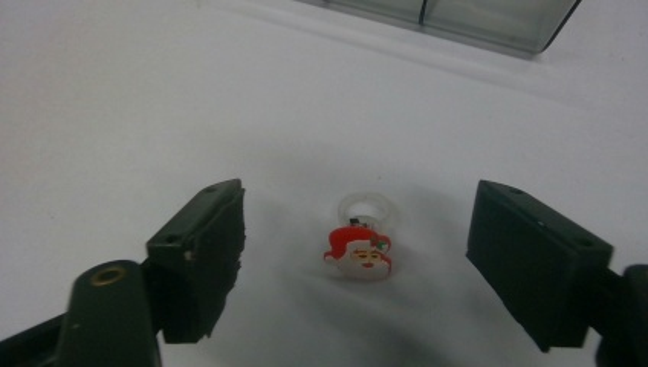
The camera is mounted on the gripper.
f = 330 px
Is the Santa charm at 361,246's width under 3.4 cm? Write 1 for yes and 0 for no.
1
